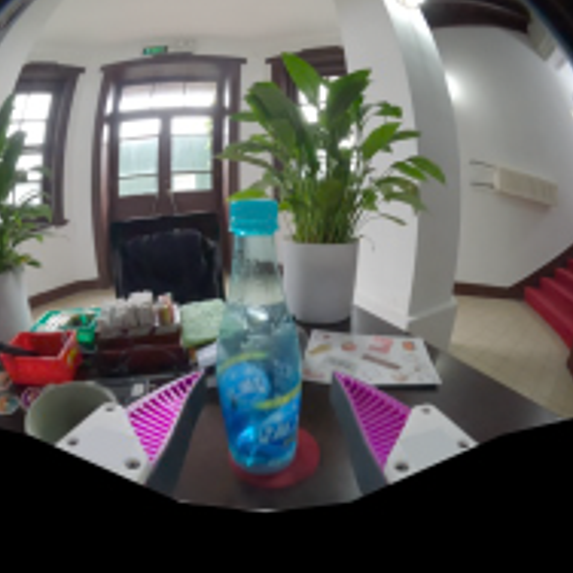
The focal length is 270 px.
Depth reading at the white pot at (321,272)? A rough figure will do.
48 cm
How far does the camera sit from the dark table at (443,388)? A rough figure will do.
31 cm
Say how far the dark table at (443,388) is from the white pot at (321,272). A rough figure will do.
29 cm
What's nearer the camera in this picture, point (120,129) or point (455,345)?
Point (455,345)
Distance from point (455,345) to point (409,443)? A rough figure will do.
204 cm
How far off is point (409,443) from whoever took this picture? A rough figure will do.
7 cm
